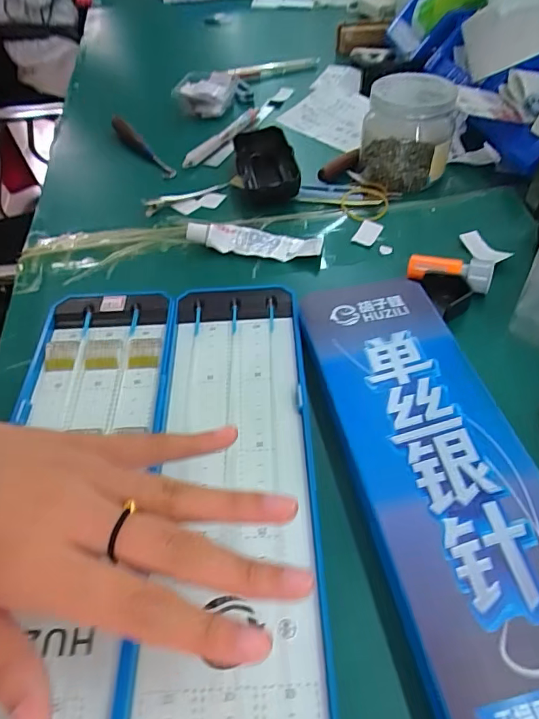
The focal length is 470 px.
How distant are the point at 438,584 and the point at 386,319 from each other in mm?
166

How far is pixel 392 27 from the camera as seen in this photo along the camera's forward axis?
0.688 metres

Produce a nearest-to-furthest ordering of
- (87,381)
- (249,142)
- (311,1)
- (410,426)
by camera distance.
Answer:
(410,426) < (87,381) < (249,142) < (311,1)

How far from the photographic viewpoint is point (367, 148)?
487mm

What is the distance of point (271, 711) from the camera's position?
0.628 ft

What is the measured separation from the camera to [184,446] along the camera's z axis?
22.4 centimetres

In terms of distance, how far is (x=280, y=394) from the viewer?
0.294m

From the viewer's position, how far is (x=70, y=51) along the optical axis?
1470 mm

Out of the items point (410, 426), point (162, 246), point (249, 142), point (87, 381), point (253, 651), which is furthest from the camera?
point (249, 142)

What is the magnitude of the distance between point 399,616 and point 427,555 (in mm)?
29

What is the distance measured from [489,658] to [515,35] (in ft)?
1.793

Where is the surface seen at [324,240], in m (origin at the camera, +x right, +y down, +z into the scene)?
(0.048, -0.102, 0.409)

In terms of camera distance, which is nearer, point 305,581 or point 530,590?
point 305,581

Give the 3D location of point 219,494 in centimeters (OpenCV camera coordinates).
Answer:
(-2.1, 5.6, 19.5)

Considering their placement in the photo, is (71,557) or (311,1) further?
(311,1)

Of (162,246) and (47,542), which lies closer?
(47,542)

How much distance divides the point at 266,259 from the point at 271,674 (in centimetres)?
29.1

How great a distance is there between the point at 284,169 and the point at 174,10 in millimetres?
803

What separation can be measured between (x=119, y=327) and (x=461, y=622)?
27.1cm

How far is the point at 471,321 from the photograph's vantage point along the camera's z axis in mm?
347

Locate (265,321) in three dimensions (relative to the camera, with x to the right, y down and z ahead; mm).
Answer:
(-3, -27, 340)

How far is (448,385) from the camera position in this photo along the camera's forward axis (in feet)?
0.899

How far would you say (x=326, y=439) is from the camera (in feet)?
0.877
